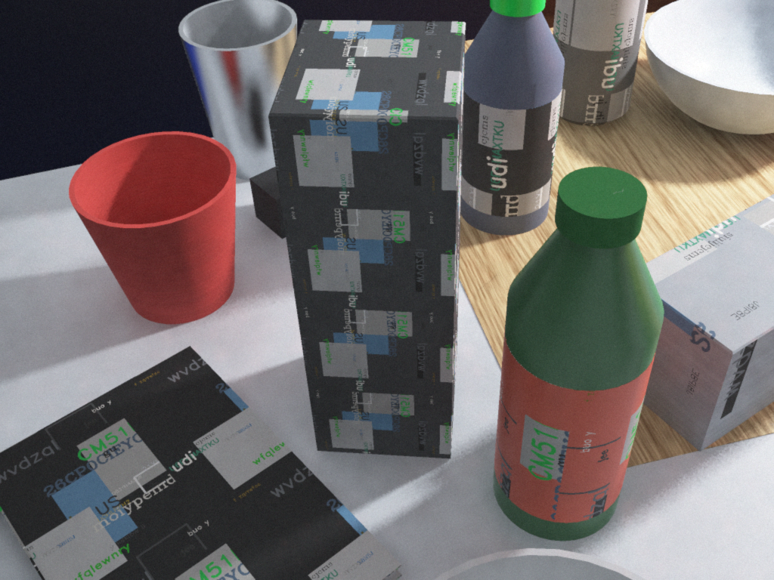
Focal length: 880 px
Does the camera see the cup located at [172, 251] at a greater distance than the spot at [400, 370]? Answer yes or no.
yes
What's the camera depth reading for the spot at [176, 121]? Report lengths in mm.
about 1006 mm
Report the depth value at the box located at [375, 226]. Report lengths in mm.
about 337 mm
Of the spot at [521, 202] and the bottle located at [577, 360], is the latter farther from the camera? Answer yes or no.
no
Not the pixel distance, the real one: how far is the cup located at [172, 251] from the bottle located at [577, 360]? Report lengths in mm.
about 237 mm
